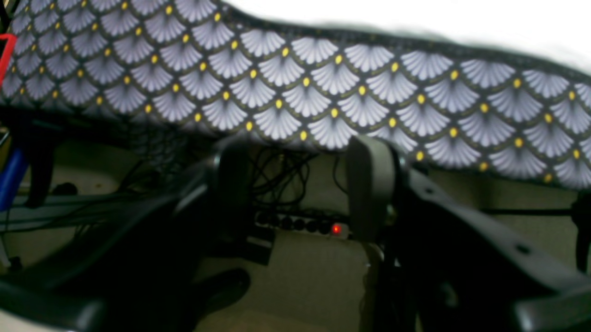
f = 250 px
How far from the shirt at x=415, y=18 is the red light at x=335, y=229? roughly 76.2 centimeters
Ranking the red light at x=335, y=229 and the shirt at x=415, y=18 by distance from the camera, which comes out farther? the red light
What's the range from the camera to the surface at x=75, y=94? roughly 19.1 centimeters
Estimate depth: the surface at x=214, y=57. roughly 18.6 centimeters
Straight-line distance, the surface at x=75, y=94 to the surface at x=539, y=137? roughly 33.1 centimeters
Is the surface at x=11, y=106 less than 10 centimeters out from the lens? no
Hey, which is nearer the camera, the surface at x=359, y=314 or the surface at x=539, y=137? the surface at x=539, y=137
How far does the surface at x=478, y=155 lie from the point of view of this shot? roughly 16.2 centimeters
